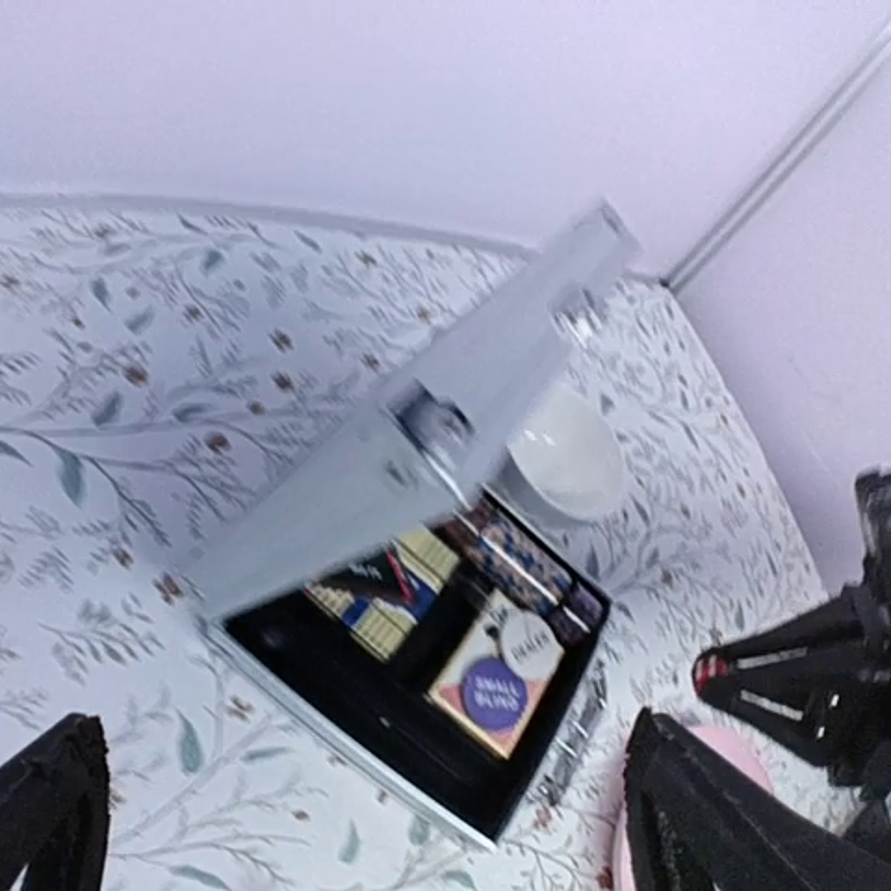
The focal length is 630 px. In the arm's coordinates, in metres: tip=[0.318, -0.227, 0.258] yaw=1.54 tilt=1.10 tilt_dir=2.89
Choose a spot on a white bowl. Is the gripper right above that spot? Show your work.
White bowl: pixel (567, 453)
Spot straight below the gripper: (174, 793)
Error right in the image ≈ 0.263 m
Error up in the image ≈ 0.254 m
Image right, in the arm's axes = (cos(yaw), sin(yaw)) = (cos(1.54), sin(1.54)) = (0.031, 1.000)
Image up, in the arm's axes = (-sin(yaw), cos(yaw)) = (-1.000, 0.031)
Move = error right × image right + error up × image up = 0.263 × (0.031, 1.000) + 0.254 × (-1.000, 0.031) = (-0.246, 0.271) m
Goal = tip + move = (0.318, -0.227) + (-0.246, 0.271) = (0.072, 0.044) m
Distance to move = √((-0.246)² + 0.271²) = 0.366 m
Lined up (within 0.02 m)? 0.366 ≥ 0.02, so no
